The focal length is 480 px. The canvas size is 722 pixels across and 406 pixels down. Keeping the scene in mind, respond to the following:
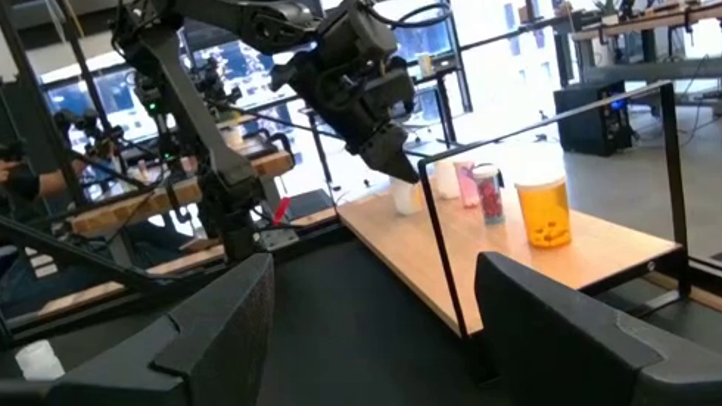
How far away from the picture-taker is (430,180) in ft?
1.06

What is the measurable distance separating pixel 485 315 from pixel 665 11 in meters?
3.41

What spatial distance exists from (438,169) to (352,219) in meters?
0.35

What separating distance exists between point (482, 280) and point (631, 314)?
0.35 metres

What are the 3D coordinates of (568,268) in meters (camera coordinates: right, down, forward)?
(0.169, 0.054, 0.398)

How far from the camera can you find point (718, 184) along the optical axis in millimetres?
2506

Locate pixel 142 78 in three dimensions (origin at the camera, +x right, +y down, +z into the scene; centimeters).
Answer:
(-32.2, -18.3, 68.5)

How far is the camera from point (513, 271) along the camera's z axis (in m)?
0.09

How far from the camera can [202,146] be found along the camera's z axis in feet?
2.18

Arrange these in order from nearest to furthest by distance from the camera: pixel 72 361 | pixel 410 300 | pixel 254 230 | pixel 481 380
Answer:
1. pixel 481 380
2. pixel 410 300
3. pixel 72 361
4. pixel 254 230

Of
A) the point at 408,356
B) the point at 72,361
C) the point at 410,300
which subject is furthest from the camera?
the point at 72,361

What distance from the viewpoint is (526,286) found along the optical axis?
0.282 ft

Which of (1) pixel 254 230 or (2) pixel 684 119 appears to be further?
(2) pixel 684 119

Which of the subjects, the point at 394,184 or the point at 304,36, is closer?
the point at 304,36

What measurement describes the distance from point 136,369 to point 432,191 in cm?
28.2

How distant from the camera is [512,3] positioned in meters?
4.07

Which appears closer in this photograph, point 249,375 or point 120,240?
point 249,375

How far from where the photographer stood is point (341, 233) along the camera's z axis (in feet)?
2.43

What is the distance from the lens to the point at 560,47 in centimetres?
355.2

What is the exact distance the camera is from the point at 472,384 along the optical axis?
1.192ft

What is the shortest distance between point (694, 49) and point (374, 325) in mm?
3393

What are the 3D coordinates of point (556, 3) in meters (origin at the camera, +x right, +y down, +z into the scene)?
(1.462, -1.497, 3.595)

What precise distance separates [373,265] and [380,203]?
0.373 ft
